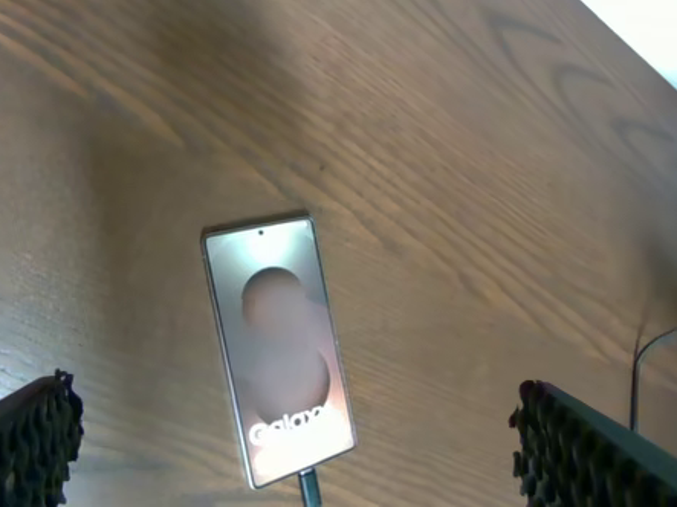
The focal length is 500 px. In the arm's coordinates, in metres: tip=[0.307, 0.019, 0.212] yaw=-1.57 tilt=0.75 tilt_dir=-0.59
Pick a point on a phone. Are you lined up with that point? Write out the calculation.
Phone: at (281, 356)
Going straight down, the gripper lands at: (128, 337)
Gap right in the image ≈ 0.095 m
Gap up in the image ≈ -0.013 m
Image right, in the arm's axes = (cos(yaw), sin(yaw)) = (cos(-1.57), sin(-1.57)) = (0.001, -1.000)
Image up, in the arm's axes = (-sin(yaw), cos(yaw)) = (1.000, 0.001)
Move = gap right · image right + gap up · image up = 0.095 · (0.001, -1.000) + (-0.013) · (1.000, 0.001) = (-0.013, -0.095) m
Target = tip + move = (0.307, 0.019) + (-0.013, -0.095) = (0.294, -0.076) m
Distance to move = √((-0.013)² + (-0.095)²) = 0.096 m
Lined up (within 0.02 m)? 0.096 ≥ 0.02, so no
